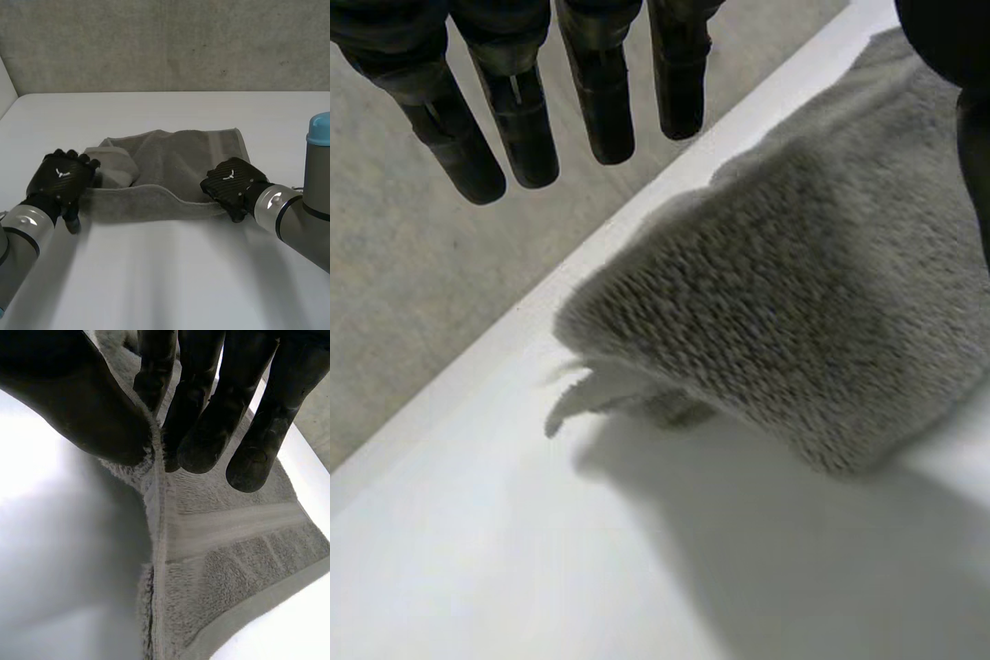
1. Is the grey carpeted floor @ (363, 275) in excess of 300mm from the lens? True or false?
True.
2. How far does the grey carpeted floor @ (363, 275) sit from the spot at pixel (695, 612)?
Straight line: 571mm.
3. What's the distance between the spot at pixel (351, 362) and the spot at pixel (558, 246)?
Approximately 274mm.
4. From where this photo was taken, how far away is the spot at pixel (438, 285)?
I'd estimate 656mm.
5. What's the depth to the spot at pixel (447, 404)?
Estimated at 570mm.
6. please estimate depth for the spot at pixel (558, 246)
Around 700mm.
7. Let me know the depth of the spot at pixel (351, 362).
I'd say 638mm.
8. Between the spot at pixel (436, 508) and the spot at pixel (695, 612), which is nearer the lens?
It's the spot at pixel (695, 612).
